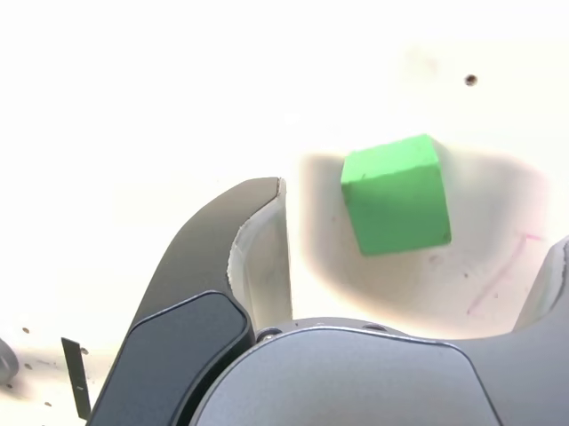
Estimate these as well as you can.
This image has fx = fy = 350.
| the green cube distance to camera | 140 mm. |
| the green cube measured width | 39 mm. |
